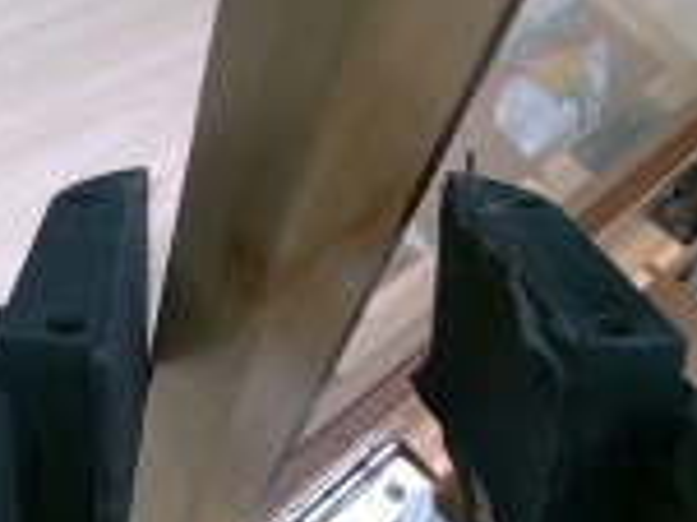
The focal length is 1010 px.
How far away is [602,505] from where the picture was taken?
0.272 feet

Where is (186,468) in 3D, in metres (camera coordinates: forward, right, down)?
(0.130, -0.021, 0.027)

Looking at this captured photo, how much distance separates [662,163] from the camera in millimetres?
264

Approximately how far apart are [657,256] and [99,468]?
8.07 inches

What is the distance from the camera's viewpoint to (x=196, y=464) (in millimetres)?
126

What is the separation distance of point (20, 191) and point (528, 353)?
274 mm

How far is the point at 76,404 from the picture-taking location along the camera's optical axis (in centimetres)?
7.5

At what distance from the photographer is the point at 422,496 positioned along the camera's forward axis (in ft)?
0.673

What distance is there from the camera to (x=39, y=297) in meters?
0.079

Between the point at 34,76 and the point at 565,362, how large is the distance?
1.050 feet

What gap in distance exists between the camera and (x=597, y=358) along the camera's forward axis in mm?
78

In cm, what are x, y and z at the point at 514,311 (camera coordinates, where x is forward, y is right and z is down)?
(8.6, 1.3, 0.4)

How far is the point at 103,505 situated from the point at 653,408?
43 mm

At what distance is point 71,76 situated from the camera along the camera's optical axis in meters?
0.364

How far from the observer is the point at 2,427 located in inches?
2.66

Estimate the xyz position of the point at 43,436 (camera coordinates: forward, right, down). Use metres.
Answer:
(0.075, -0.023, 0.013)
